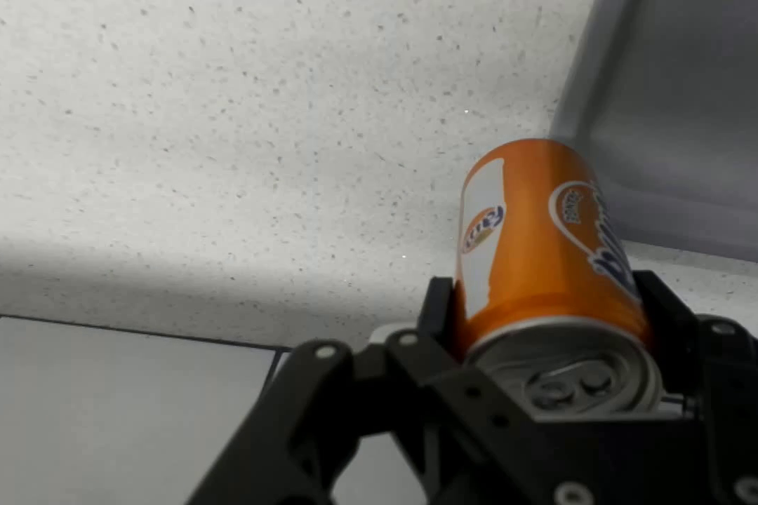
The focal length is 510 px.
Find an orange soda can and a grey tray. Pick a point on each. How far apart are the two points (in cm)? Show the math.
Orange soda can: at (552, 328), depth ≈ 13.0 cm
Grey tray: at (723, 116), depth ≈ 22.7 cm
Gap across the image ≈ 12.4 cm
Depth gap = 22.7 - 13.0 = 9.7 cm
Straight-line distance = √(gap across the image² + depth gap²) = √(12.4² + 9.7²) = 15.7 cm
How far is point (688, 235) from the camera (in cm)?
26.2
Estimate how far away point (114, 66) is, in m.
0.234
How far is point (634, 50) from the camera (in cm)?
21.0
